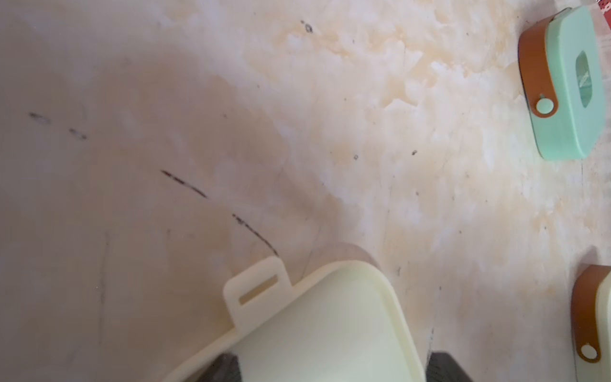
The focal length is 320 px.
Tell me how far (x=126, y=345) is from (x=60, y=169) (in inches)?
1.75

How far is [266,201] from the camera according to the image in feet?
0.366

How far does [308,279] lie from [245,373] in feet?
0.113

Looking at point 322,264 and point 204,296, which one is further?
point 322,264

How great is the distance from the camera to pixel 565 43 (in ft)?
0.726

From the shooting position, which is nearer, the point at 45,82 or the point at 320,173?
the point at 45,82

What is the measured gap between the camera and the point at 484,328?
19.2cm

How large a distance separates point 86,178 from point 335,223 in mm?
81

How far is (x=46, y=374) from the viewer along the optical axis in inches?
3.10

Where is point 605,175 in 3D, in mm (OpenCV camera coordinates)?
(379, -18, 376)

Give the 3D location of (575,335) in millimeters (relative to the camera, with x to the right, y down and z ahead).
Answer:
(251, 126, 280)

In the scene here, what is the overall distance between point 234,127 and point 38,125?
47 mm

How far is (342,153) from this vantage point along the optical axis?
0.131 m

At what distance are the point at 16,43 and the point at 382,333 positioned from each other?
0.478ft

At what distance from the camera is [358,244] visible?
0.134 meters

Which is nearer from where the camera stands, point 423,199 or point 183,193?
point 183,193

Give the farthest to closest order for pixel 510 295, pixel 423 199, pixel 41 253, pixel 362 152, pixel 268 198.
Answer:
pixel 510 295
pixel 423 199
pixel 362 152
pixel 268 198
pixel 41 253

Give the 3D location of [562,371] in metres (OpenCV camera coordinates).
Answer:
(0.226, 0.149, 0.266)

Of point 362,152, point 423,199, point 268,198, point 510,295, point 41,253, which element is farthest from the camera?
point 510,295

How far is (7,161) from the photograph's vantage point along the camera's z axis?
76 millimetres

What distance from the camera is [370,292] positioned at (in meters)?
0.135

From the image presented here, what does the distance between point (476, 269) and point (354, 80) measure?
133mm

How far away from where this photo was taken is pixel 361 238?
0.446 ft
